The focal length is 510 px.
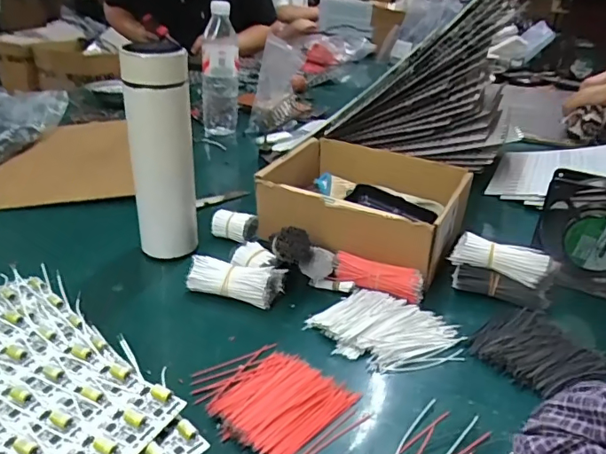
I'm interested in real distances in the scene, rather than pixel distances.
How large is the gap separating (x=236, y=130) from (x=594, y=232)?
71.0 centimetres

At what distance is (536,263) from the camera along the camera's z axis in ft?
1.67

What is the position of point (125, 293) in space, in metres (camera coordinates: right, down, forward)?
(-0.185, 0.069, 0.530)

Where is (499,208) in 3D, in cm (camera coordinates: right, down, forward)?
(28.3, -2.6, 73.3)

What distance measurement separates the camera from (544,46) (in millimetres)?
1530

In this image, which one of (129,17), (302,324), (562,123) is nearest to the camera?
(302,324)

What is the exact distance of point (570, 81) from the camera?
149.9 cm

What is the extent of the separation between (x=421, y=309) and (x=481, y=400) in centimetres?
11.3

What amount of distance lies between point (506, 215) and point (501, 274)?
227mm

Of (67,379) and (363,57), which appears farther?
(363,57)

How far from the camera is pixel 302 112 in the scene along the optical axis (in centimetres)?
113.8

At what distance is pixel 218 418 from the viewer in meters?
0.39

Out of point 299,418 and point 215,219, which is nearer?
point 299,418

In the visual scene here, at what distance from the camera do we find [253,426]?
1.220 feet

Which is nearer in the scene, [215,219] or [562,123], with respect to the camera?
[215,219]

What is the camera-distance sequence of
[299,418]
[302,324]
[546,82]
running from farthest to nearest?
[546,82]
[302,324]
[299,418]

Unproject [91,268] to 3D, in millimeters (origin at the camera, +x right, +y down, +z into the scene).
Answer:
(-237, 46, 570)

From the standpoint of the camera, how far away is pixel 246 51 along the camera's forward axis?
2162mm

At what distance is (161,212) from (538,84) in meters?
1.33

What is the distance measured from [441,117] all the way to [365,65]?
1.46 metres

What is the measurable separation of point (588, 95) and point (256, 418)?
95.0cm

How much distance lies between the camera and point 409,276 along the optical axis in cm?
51.7

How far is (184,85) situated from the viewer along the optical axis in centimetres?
51.4
